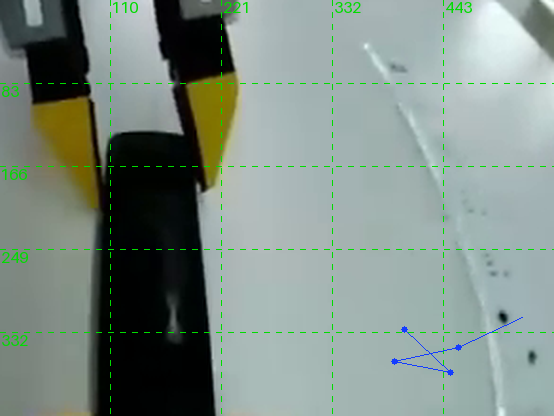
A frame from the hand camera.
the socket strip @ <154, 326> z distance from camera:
11 cm
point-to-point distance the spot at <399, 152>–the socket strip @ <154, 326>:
19 cm
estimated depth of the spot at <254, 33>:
27 cm
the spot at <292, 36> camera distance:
28 cm
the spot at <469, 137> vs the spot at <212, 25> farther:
the spot at <469, 137>
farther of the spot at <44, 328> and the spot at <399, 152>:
the spot at <399, 152>
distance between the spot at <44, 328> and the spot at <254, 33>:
24 cm
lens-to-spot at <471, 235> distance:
22 cm
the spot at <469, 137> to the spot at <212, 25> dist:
23 cm
